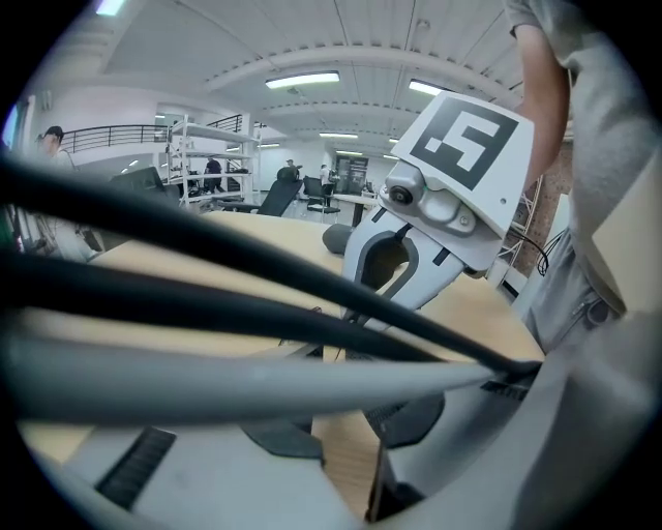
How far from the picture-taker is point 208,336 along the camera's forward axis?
0.134 m

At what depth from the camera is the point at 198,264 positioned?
248 mm

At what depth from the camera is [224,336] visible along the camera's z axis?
14.0 centimetres

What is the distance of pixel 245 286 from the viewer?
0.219 m

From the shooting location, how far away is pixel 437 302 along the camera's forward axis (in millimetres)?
239

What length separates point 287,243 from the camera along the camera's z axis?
379mm

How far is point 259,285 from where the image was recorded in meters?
0.225

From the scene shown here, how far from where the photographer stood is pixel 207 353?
0.389ft

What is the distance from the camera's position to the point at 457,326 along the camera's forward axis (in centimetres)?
19.2
